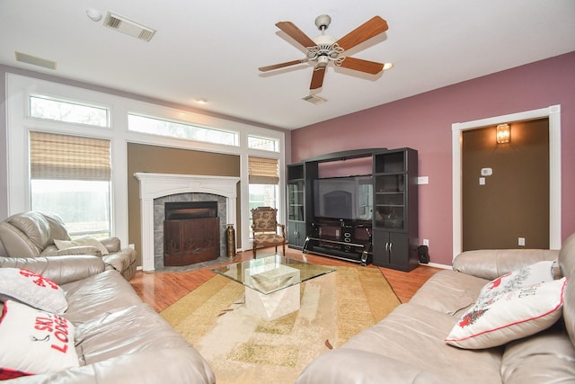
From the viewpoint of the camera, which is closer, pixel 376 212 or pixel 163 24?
pixel 163 24

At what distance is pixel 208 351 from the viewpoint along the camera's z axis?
1.94 meters

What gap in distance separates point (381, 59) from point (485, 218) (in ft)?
10.7

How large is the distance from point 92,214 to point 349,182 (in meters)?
4.15

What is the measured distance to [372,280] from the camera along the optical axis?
352 centimetres

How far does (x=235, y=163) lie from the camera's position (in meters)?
5.29

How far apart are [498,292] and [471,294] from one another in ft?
1.71

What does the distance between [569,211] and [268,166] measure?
4786 millimetres

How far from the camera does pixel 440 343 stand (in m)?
1.22

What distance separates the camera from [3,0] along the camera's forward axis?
83.4 inches

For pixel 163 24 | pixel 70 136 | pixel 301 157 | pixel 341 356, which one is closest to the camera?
pixel 341 356

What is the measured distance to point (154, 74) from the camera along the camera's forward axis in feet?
11.1

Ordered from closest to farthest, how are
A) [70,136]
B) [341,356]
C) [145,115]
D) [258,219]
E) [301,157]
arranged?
[341,356] → [70,136] → [145,115] → [258,219] → [301,157]

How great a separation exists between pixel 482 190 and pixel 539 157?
854 mm

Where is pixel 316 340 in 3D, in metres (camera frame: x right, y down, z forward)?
(0.24, 1.19, 2.07)

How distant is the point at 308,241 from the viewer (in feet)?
17.1

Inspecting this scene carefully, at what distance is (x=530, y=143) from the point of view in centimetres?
399

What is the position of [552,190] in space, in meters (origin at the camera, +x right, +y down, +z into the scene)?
(3.20, -0.02, 3.10)

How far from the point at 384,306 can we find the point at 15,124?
4823mm

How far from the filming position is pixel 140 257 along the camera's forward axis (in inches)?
160

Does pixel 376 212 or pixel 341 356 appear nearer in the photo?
pixel 341 356

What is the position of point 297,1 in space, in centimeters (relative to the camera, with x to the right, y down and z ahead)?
(9, -161, 218)

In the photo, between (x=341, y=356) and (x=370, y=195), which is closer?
(x=341, y=356)
